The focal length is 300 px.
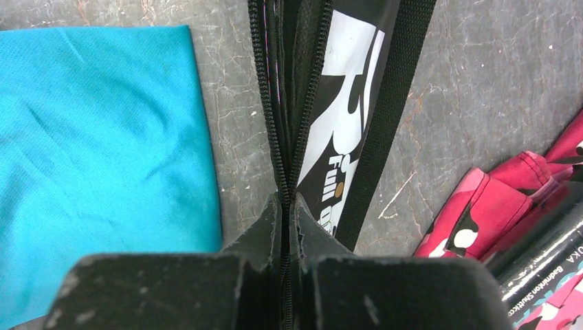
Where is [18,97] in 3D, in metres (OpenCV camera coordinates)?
(-0.194, -0.049, 0.211)

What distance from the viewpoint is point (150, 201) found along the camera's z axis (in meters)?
0.26

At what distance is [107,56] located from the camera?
0.740 feet

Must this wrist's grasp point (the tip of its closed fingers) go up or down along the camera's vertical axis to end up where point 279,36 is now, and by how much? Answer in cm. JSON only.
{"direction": "up", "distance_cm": 6.5}

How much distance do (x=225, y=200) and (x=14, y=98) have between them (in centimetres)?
17.7

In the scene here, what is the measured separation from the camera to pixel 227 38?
0.26 m

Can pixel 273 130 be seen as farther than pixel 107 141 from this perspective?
No

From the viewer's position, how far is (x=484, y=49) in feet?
1.07

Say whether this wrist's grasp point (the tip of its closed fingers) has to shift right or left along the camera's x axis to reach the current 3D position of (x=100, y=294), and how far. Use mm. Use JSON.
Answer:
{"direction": "left", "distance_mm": 19}

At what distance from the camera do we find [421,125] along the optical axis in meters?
0.33

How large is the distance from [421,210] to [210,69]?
284 mm

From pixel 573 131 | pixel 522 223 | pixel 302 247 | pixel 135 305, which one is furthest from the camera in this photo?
pixel 573 131

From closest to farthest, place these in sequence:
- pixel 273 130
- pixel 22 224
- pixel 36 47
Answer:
pixel 273 130
pixel 36 47
pixel 22 224

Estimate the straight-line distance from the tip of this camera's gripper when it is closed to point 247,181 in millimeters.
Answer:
150

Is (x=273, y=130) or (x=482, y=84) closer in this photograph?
(x=273, y=130)

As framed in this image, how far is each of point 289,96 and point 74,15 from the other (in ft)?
0.71

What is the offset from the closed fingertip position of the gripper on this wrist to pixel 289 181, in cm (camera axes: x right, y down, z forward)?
(0.1, -1.0, -2.1)

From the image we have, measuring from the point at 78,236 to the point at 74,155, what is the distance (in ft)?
0.23

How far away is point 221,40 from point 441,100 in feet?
0.79

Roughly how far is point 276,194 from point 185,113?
0.490ft

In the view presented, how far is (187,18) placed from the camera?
0.808ft

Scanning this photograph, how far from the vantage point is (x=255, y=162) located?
29.1cm

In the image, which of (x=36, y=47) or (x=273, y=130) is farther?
(x=36, y=47)

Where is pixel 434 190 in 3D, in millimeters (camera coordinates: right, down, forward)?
(174, 29, 355)

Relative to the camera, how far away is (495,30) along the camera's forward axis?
323 mm

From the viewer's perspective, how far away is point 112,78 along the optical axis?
0.752 ft

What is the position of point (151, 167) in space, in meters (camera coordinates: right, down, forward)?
(-0.118, 0.001, 0.251)
